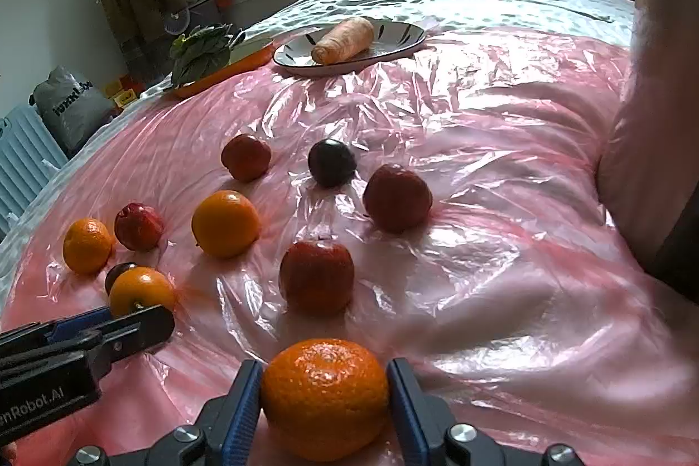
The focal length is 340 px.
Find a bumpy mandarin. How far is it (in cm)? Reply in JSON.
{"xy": [324, 398], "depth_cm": 9.7}
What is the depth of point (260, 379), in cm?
11.3
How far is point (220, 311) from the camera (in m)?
0.158
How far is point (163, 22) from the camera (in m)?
1.240
